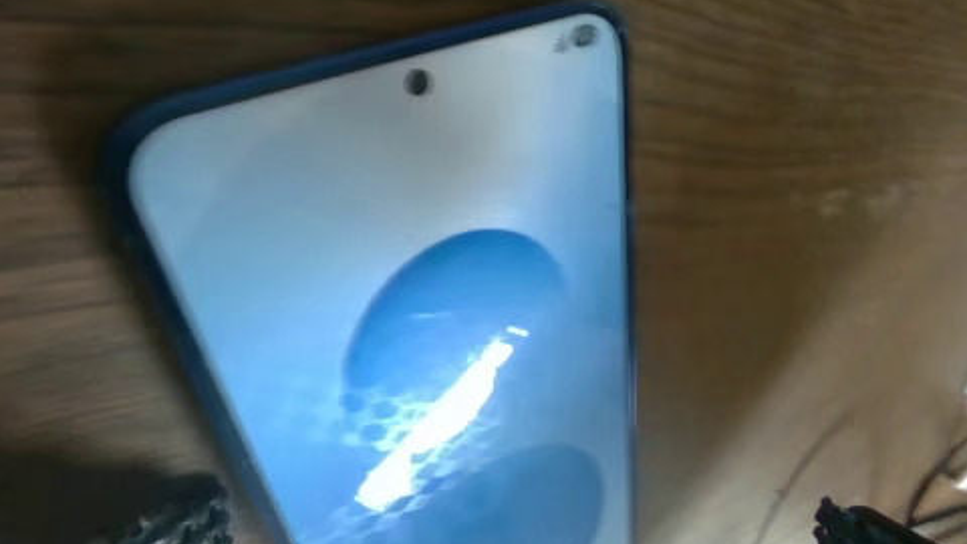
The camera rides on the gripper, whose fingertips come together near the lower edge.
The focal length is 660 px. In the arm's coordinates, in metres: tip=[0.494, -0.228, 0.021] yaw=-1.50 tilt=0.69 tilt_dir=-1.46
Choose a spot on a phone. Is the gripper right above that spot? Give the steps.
Phone: at (373, 202)
Spot straight below the gripper: (432, 450)
Offset right in the picture ≈ -0.007 m
Offset up in the picture ≈ 0.046 m
Picture right, in the arm's axes = (cos(yaw), sin(yaw)) = (cos(-1.50), sin(-1.50)) = (0.071, -0.997)
Picture up, in the arm's axes = (-sin(yaw), cos(yaw)) = (0.997, 0.071)
Move = offset right × picture right + offset up × picture up = -0.007 × (0.071, -0.997) + 0.046 × (0.997, 0.071) = (0.045, 0.010) m
Target = tip + move = (0.494, -0.228) + (0.045, 0.010) = (0.539, -0.218) m
Distance to move = √(0.045² + 0.010²) = 0.046 m
Lined up (within 0.02 m)? 0.046 ≥ 0.02, so no
